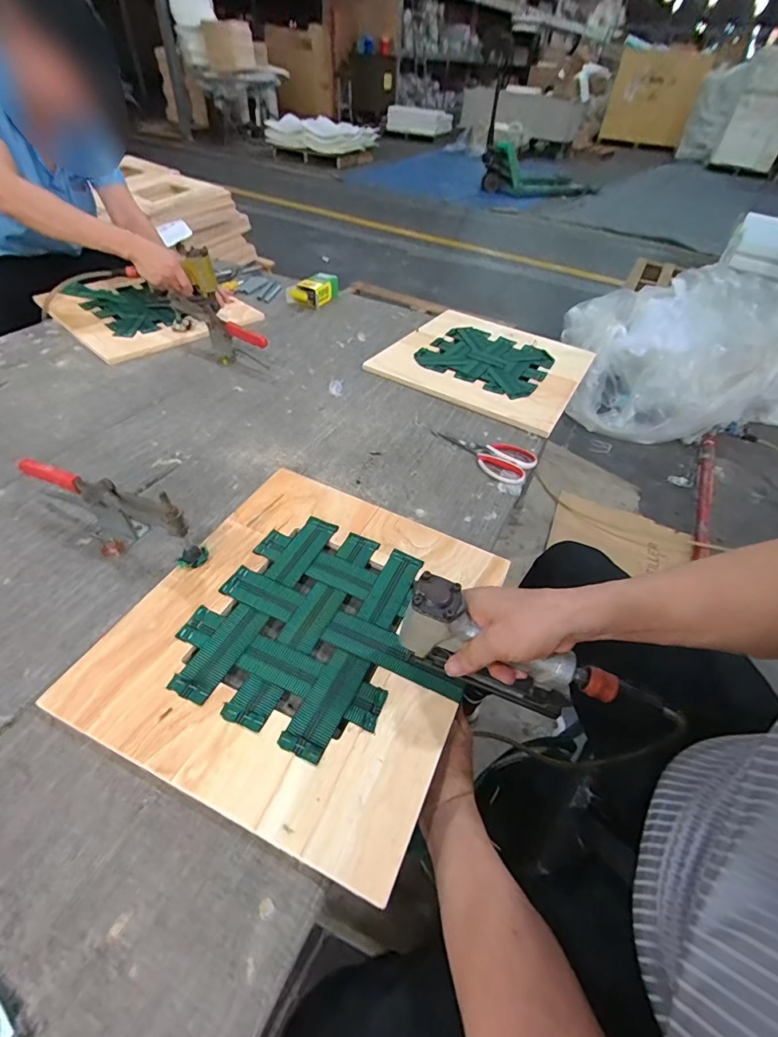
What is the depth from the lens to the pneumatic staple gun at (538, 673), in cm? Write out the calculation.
Edge pixels: (413, 587), (610, 702)
Physical size parallel to the image plane ≈ 23.4 cm
Apparent size = √((610 − 413)² + (702 − 587)²) = 228 px
Focal length ≈ 440 px
Depth = focal length × physical size / apparent size = 440 × 23.4 / 228 = 45.2 cm
